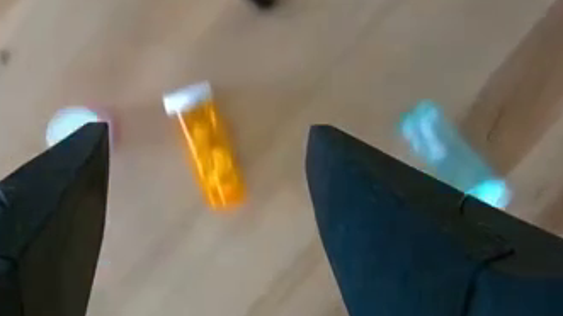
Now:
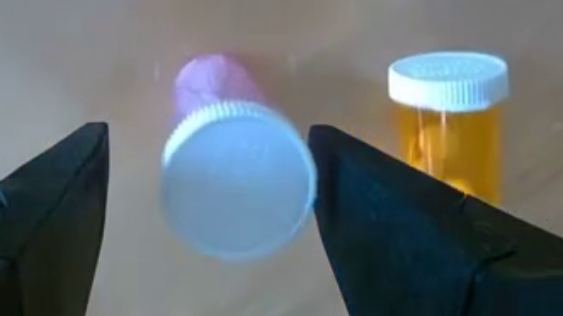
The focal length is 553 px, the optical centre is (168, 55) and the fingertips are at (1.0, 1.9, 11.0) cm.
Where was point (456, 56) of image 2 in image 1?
[196, 87]
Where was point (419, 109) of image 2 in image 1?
[180, 113]
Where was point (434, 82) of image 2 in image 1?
[175, 97]
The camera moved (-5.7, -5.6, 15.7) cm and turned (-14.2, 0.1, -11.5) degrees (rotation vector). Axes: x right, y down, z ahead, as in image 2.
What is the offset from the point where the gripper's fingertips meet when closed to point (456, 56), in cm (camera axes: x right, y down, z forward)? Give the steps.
Same point in image 1: (196, 87)
Lens distortion: small
With the camera's turn undone = (196, 87) rotated by (14.2, -0.1, 11.5) degrees = (202, -45)
Disparity in x = 202 − 456 = -254 px
Pixels from centre = 202 − 168 = 34 px
Depth = (focal length × move right − pixels from centre × move ahead) ÷ disparity = (553 × (-5.7) − 34 × 15.7) ÷ (-254) = (-3152.1 − 533.8) ÷ (-254) = -3685.9 ÷ (-254) = 14.5 cm
Right of the camera = (x − centre x) × depth ÷ focal length = (456 − 168) × 14.5 ÷ 553 = 7.6 cm
Down from the camera = (y − centre y) × depth ÷ focal length = (56 − 55) × 14.5 ÷ 553 = 0.0 cm
From the fingertips = (right, down, depth) − fingertips = (7.6, 0.0, 14.5) − (1.0, 1.9, 11.0) = (6.6, -1.9, 3.5) cm
Is that point where the fingertips would close? no
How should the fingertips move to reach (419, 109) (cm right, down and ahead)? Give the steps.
Same point in image 1: (180, 113)
Lens distortion: small
With the camera's turn undone = (180, 113) rotated by (14.2, -0.1, 11.5) degrees = (181, -23)
Disparity in x = 181 − 419 = -238 px
Pixels from centre = 181 − 168 = 13 px
Depth = (focal length × move right − pixels from centre × move ahead) ÷ disparity = (553 × (-5.7) − 13 × 15.7) ÷ (-238) = (-3152.1 − 204.1) ÷ (-238) = -3356.2 ÷ (-238) = 14.1 cm
Right of the camera = (x − centre x) × depth ÷ focal length = (419 − 168) × 14.1 ÷ 553 = 6.4 cm
Down from the camera = (y − centre y) × depth ÷ focal length = (109 − 55) × 14.1 ÷ 553 = 1.4 cm
From the fingertips = (right, down, depth) − fingertips = (6.4, 1.4, 14.1) − (1.0, 1.9, 11.0) = (5.4, -0.5, 3.1) cm
Is that point where the fingertips would close? no
